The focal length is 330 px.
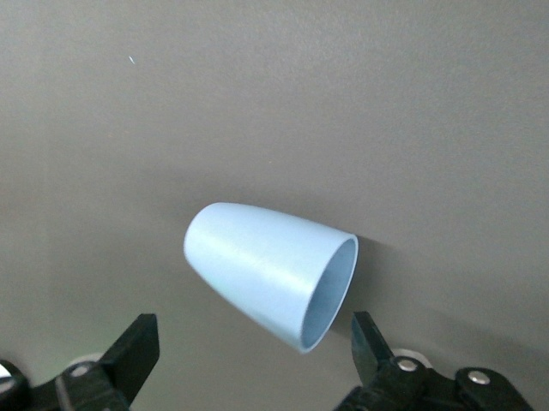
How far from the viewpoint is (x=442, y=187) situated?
205mm

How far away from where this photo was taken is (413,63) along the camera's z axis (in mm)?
201

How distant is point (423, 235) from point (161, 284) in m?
0.246

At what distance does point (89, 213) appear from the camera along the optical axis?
0.364 meters

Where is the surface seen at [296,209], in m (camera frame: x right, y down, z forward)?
(0.014, 0.000, 0.252)

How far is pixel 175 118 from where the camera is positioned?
0.952 ft

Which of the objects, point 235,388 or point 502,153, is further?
point 235,388

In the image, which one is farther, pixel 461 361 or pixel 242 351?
pixel 242 351

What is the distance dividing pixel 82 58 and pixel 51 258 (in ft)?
0.799

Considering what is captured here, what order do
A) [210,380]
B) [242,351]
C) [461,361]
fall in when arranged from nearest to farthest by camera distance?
[461,361], [242,351], [210,380]

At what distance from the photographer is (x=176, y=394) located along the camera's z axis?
34.5 centimetres

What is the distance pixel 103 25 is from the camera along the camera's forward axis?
12.26 inches

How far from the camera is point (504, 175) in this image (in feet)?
0.621

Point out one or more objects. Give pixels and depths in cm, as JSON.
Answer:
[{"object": "cup", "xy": [257, 267], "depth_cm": 19.0}]

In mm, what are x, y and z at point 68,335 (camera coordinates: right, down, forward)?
(-267, 161, 421)

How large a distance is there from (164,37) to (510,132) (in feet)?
0.882

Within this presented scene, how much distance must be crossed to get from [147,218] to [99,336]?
17.7 centimetres

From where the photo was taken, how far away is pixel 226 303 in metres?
0.296
